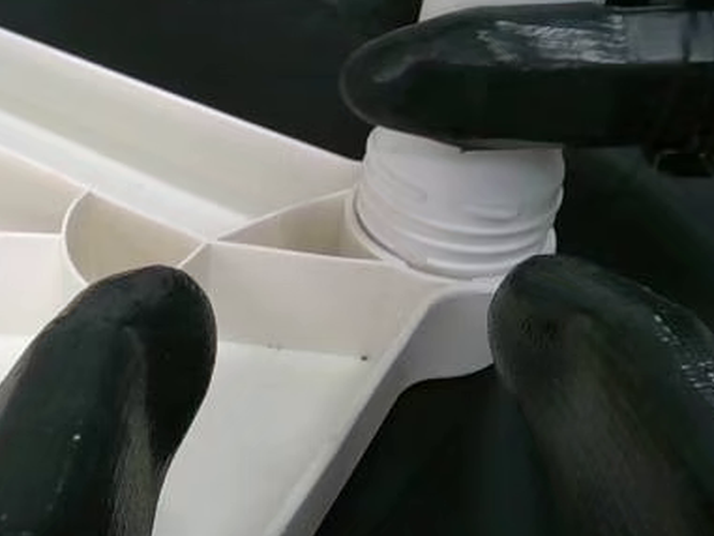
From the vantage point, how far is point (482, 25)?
14.5 centimetres

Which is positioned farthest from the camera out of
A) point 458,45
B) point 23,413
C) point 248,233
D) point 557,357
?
point 248,233

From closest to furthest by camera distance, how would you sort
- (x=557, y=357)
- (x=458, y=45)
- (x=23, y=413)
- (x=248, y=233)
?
(x=23, y=413), (x=557, y=357), (x=458, y=45), (x=248, y=233)

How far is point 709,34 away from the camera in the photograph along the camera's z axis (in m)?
0.145

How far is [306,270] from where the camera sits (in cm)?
17.9

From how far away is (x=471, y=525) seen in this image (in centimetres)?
16.5

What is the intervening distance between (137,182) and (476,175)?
4.28 inches

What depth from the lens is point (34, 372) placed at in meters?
0.067

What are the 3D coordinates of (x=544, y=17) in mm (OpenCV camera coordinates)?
(35, -48, 146)

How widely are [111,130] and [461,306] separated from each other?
122mm

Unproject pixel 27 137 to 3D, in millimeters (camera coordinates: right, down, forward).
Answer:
(-107, -42, 237)

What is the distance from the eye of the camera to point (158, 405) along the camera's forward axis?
79 millimetres

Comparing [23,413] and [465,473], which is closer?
[23,413]

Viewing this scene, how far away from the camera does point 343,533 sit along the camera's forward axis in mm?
159

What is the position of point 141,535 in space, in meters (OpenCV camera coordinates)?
(-0.020, 0.025, 0.071)

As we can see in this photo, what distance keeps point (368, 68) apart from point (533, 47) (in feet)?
0.103

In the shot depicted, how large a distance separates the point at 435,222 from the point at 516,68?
0.146ft

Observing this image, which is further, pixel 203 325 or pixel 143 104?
pixel 143 104

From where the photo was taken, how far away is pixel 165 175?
0.738ft

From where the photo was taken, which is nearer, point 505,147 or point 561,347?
point 561,347

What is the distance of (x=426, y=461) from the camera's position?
6.88 inches

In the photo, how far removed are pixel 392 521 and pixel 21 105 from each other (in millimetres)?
177

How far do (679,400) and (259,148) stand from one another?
0.158 metres
